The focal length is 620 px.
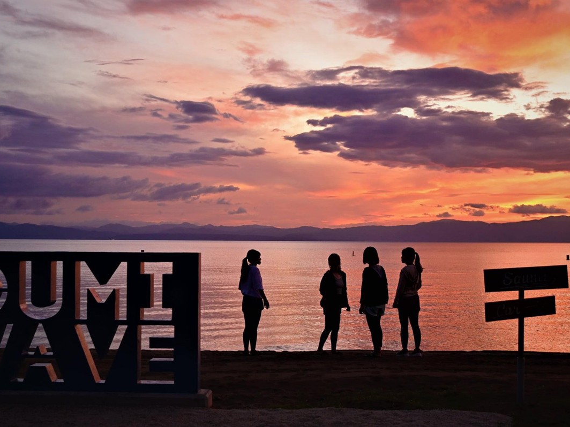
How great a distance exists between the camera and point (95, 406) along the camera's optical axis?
801cm

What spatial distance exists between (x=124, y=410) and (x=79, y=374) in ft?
3.06

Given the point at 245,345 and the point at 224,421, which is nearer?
the point at 224,421

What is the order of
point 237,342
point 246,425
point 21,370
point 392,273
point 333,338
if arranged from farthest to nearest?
point 392,273 > point 237,342 > point 333,338 > point 21,370 > point 246,425

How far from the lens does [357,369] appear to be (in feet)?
35.1

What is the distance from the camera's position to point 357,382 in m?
9.62

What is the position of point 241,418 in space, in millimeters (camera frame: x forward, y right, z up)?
(7384, -511, -2433)

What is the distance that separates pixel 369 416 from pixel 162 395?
8.77 feet

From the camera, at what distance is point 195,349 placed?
818 cm

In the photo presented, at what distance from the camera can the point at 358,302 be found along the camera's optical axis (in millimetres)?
42501

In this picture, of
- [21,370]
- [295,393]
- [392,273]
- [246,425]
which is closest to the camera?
[246,425]

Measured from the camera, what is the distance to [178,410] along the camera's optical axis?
7.84m

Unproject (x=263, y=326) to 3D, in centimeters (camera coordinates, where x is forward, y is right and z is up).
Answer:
(2851, -99, -516)

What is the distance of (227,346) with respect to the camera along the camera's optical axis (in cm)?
2190

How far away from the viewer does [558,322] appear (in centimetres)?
3233

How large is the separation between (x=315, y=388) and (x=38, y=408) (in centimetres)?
387

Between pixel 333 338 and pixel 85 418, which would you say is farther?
pixel 333 338

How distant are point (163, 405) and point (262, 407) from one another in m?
1.29

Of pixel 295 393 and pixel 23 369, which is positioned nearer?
pixel 295 393

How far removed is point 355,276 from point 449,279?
454 inches

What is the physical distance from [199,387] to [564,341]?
21897mm

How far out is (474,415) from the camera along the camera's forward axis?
7594mm

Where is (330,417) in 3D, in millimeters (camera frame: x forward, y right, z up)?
(7456, 545, -2429)
